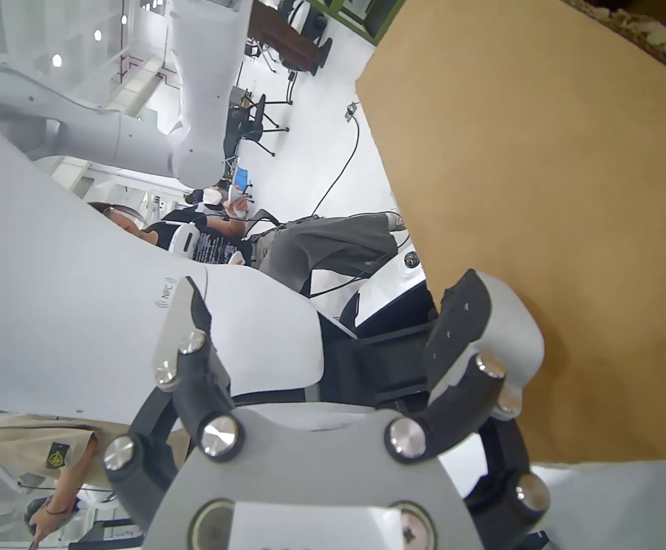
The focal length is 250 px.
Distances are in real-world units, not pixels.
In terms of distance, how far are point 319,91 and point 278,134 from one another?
111.3 cm

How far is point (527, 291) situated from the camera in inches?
3.63

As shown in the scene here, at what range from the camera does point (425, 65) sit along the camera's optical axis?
0.150m

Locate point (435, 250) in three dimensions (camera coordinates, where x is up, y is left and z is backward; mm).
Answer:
(9, -61, -128)

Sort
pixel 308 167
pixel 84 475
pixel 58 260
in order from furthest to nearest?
pixel 308 167 → pixel 84 475 → pixel 58 260

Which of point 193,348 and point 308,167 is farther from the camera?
point 308,167

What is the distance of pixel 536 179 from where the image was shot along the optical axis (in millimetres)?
93

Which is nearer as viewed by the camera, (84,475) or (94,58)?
(84,475)

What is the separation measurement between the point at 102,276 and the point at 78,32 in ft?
20.746

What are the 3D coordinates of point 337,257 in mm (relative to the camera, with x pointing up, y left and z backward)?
(38, -63, -855)

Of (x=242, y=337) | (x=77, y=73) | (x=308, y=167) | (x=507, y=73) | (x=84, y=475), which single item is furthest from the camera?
(x=77, y=73)

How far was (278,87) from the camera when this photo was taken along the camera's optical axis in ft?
10.958

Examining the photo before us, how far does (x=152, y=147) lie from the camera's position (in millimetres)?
433

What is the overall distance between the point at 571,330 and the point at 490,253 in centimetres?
4.1

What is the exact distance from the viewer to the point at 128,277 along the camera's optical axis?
255 millimetres

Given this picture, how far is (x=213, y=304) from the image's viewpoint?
0.982 ft

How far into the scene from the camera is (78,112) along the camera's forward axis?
0.341m

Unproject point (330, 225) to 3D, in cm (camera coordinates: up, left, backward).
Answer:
(14.1, -3.8, -83.3)

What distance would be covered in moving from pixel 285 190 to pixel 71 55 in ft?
15.241

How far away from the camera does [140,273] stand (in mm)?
266

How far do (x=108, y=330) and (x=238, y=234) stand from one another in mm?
896

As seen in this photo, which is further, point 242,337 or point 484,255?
point 242,337

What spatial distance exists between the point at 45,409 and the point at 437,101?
40.5cm
